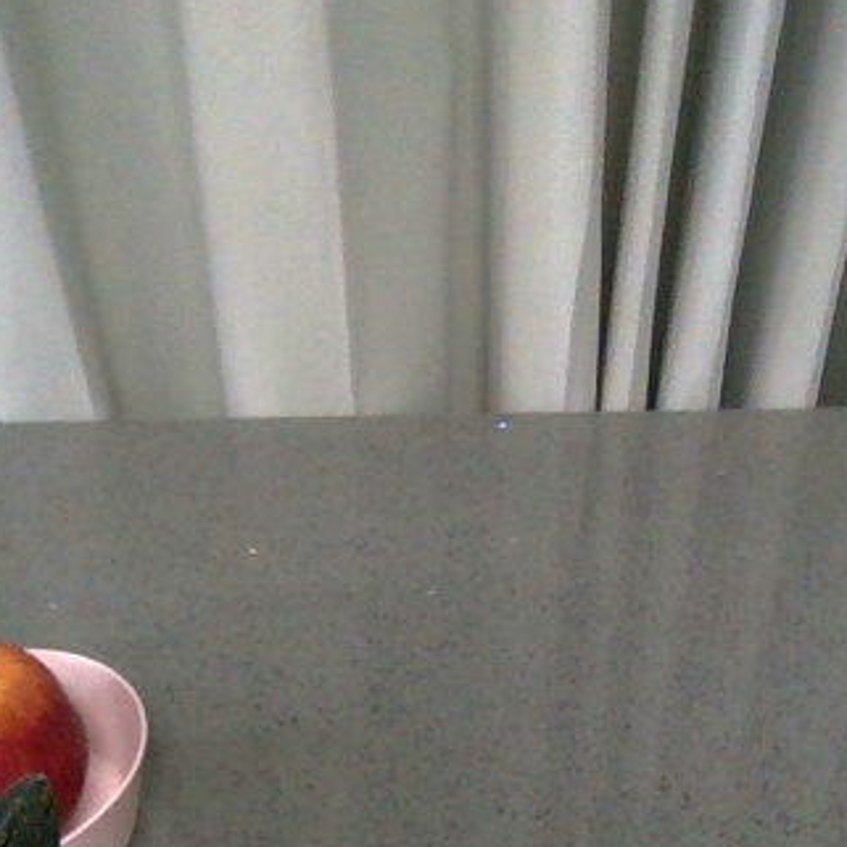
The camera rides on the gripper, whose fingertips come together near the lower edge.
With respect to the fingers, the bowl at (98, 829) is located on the left.
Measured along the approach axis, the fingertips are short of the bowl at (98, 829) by 7.7 in.
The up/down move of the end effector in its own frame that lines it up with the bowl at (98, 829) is 7.6 in down.
